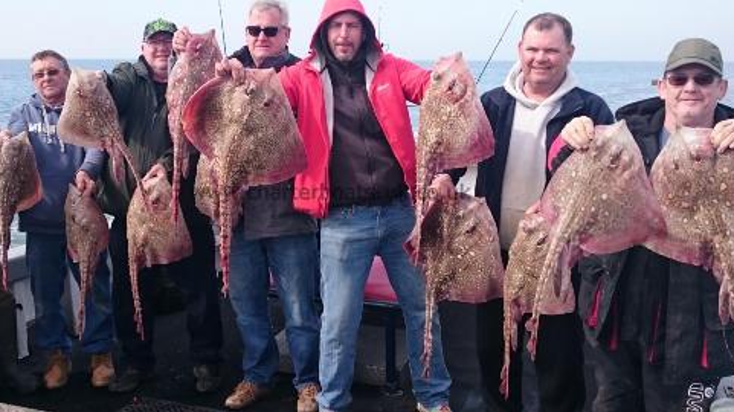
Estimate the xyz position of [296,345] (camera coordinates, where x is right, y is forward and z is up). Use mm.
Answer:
(-502, 4823, -993)

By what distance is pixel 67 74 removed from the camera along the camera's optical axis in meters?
4.95

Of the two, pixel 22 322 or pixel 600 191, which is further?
pixel 22 322

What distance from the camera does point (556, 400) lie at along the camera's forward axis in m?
4.10

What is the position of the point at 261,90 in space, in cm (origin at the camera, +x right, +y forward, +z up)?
(-61, 390, 67)

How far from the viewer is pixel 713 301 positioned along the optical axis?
3.20 metres

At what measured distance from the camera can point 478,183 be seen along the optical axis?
405cm

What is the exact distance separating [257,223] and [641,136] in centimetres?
240

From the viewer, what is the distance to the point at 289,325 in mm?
4825

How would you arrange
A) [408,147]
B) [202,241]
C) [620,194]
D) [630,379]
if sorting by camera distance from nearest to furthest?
1. [620,194]
2. [630,379]
3. [408,147]
4. [202,241]

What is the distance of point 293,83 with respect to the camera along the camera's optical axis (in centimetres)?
421

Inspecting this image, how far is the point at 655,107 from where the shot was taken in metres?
3.41

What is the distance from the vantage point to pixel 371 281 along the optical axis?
5542 mm

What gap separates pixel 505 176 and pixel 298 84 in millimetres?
1382

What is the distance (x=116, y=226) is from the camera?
5070 mm

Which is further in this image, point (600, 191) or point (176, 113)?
point (176, 113)

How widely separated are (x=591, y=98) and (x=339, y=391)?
2.44m

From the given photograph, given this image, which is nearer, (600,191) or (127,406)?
(600,191)

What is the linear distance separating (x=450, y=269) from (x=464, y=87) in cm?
101

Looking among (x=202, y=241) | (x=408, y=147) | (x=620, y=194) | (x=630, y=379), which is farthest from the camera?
(x=202, y=241)

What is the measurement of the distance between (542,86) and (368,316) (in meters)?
2.49

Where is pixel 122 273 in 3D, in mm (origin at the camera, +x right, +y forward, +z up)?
(-1884, 5148, -523)

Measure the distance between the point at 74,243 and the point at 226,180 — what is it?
1612 millimetres
